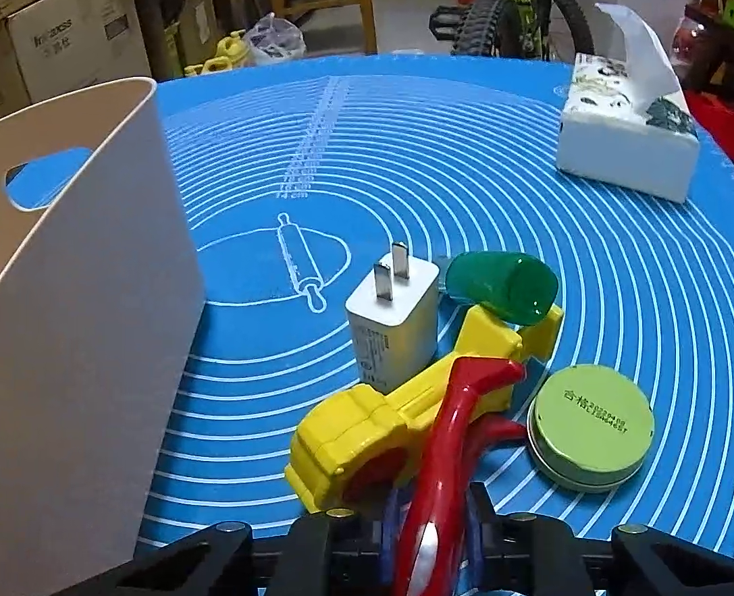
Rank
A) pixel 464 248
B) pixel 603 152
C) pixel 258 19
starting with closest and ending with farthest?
1. pixel 464 248
2. pixel 603 152
3. pixel 258 19

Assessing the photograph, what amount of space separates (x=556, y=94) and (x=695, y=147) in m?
0.179

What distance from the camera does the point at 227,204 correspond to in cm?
31.5

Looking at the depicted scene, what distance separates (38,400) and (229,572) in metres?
0.076

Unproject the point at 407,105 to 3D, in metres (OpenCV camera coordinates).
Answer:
(0.029, -0.160, 0.396)

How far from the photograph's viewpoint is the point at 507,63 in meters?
0.466

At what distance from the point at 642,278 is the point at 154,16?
4.012ft

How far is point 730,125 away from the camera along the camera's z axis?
730mm

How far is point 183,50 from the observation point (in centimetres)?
128.5

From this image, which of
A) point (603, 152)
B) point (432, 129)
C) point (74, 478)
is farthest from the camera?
point (432, 129)

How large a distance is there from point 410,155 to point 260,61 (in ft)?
4.643

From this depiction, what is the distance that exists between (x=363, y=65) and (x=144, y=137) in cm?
36.8

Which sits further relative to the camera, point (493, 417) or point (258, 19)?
point (258, 19)

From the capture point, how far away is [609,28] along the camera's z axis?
111.3cm

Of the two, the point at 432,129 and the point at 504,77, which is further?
the point at 504,77

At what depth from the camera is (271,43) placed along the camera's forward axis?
1535 mm

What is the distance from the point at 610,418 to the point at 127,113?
0.234 meters

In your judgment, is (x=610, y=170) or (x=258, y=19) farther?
(x=258, y=19)

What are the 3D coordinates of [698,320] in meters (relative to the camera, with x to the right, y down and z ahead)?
(0.164, 0.006, 0.213)

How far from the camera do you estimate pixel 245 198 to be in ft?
1.045

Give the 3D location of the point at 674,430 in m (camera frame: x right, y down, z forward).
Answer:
(0.125, 0.051, 0.173)

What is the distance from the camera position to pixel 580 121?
27.7 centimetres

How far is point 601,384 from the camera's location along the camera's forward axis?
172 millimetres
